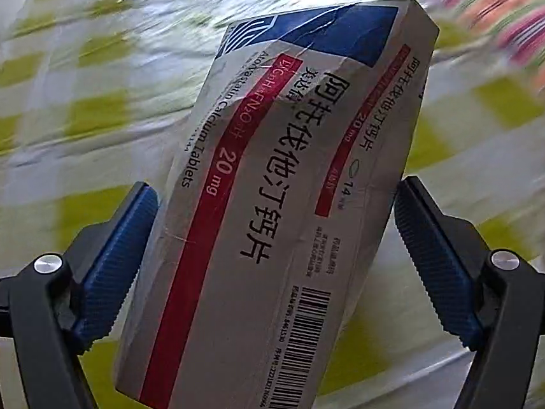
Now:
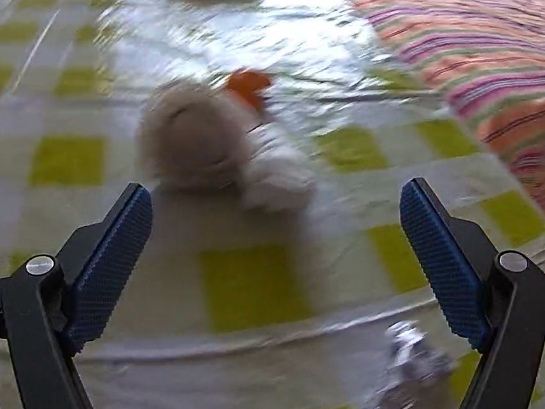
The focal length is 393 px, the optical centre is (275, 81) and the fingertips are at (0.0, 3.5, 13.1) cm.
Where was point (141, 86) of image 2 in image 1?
[160, 104]
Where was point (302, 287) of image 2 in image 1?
[373, 334]
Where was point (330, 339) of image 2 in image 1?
[410, 391]
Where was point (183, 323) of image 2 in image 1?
[251, 396]
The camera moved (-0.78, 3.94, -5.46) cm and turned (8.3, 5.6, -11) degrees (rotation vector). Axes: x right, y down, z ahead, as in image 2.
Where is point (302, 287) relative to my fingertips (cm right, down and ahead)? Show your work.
Same point in image 1: (373, 334)
Lens distortion: too large to triangulate
Estimated depth ≈ 20.5 cm
Right of the camera ≈ 1.5 cm
Down from the camera ≈ 11.9 cm
From the fingertips = (right, down, depth) − fingertips = (1.5, 11.9, 20.5) − (0.0, 3.5, 13.1) = (1.5, 8.4, 7.4) cm
Is that point where the fingertips would close? no
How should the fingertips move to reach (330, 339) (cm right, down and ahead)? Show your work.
Same point in image 1: (410, 391)
Lens distortion: too large to triangulate
Estimated depth ≈ 17.6 cm
Right of the camera ≈ 2.9 cm
Down from the camera ≈ 13.8 cm
From the fingertips = (right, down, depth) − fingertips = (2.9, 13.8, 17.6) − (0.0, 3.5, 13.1) = (2.9, 10.3, 4.5) cm
Is that point where the fingertips would close? no
